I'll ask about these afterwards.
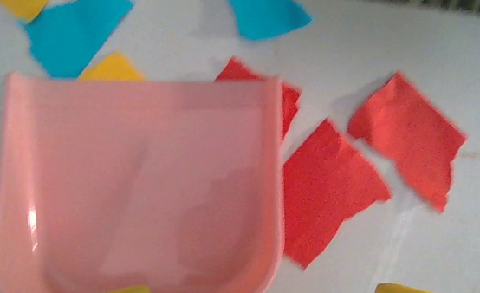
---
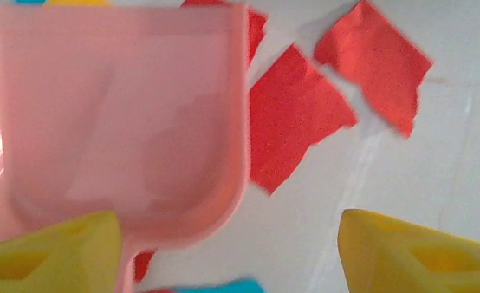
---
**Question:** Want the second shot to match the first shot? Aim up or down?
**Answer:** up

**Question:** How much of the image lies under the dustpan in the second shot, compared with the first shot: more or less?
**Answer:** more

